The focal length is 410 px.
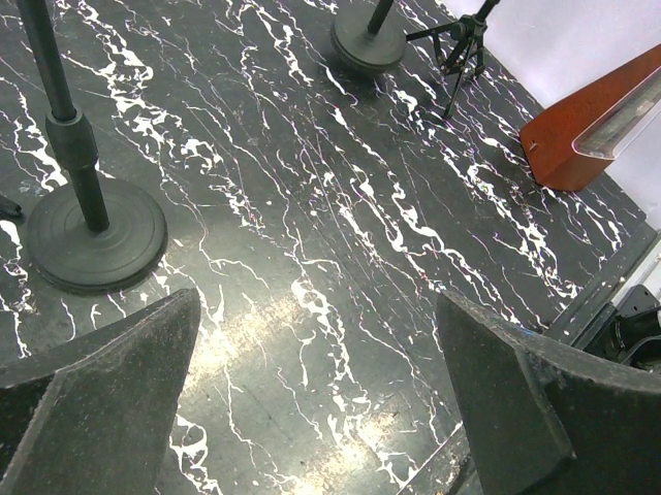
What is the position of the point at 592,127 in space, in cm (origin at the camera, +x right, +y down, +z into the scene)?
(35.1, -16.1, 52.0)

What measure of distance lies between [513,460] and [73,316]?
335 millimetres

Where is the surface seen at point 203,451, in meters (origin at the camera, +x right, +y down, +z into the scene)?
(-0.091, 0.154, 0.308)

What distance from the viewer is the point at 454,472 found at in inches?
14.51

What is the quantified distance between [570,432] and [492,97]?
0.684 meters

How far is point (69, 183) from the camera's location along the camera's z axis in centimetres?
35.2

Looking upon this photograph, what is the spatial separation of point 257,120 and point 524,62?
519mm

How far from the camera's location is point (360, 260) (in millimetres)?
431

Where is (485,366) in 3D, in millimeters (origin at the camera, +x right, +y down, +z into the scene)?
(43, 31, 107)

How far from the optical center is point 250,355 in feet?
1.152

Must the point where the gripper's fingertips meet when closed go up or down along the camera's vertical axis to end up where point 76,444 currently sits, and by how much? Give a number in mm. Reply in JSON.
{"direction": "down", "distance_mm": 19}

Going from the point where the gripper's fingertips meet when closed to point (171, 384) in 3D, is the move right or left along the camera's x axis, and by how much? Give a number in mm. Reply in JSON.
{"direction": "left", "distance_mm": 44}

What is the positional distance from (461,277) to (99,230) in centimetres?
37.1

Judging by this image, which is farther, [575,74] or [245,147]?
[575,74]

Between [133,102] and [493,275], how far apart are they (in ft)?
1.476

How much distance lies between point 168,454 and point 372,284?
238 millimetres

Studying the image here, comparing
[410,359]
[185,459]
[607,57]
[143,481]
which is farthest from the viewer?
[607,57]

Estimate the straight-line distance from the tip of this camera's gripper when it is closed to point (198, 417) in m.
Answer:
0.224

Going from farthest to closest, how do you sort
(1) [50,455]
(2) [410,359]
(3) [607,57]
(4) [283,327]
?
(3) [607,57]
(2) [410,359]
(4) [283,327]
(1) [50,455]

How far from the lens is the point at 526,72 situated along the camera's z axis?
0.703 meters

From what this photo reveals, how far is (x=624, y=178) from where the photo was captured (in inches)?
25.76

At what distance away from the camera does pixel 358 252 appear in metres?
0.434

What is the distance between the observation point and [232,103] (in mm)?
473

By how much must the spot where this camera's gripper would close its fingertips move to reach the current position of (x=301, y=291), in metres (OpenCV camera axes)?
(-0.019, 0.021, 0.244)

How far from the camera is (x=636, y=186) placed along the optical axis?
0.651 metres

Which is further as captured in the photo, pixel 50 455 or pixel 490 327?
pixel 490 327
